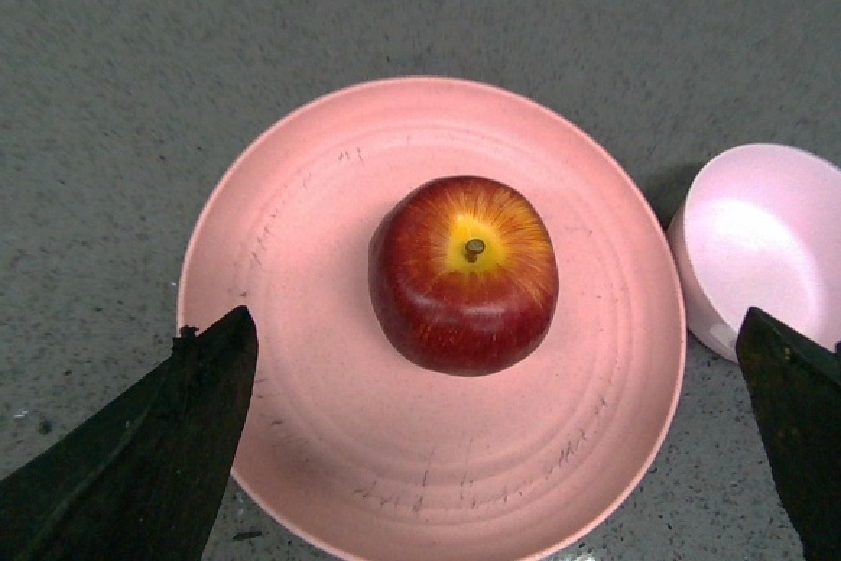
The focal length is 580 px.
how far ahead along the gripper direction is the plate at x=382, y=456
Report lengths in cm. The plate at x=382, y=456: 8 cm.
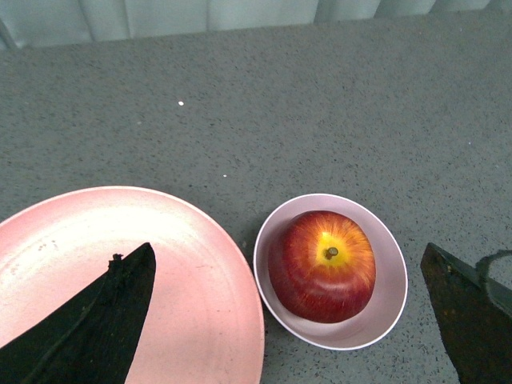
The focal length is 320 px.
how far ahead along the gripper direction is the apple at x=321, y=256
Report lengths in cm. The apple at x=321, y=256: 9 cm.
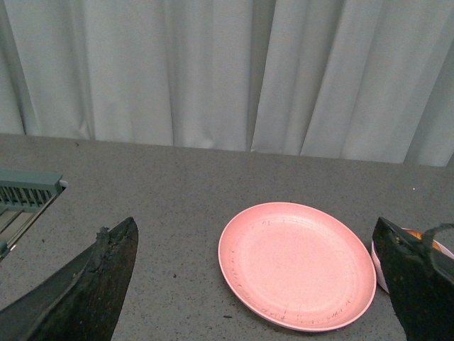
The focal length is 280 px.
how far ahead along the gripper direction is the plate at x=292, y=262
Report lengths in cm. The plate at x=292, y=262: 22 cm.
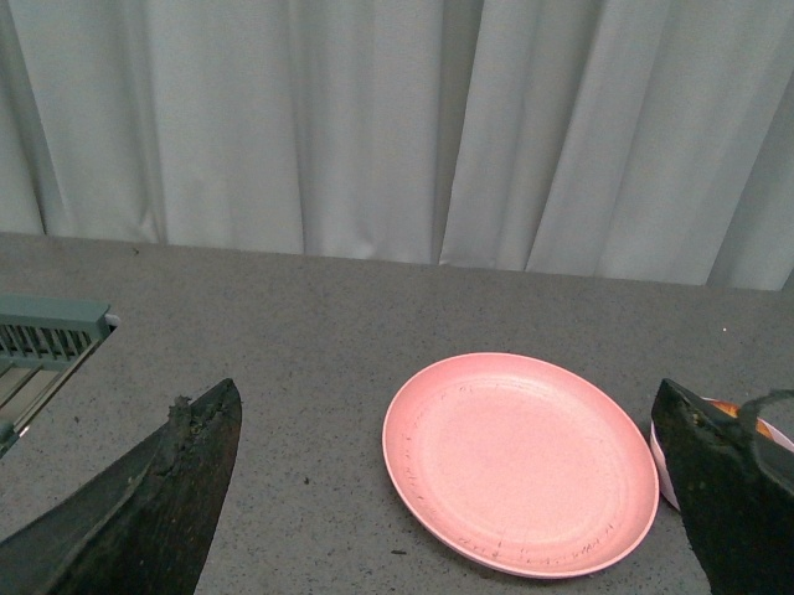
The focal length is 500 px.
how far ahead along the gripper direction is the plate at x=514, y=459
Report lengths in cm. The plate at x=514, y=459: 22 cm.
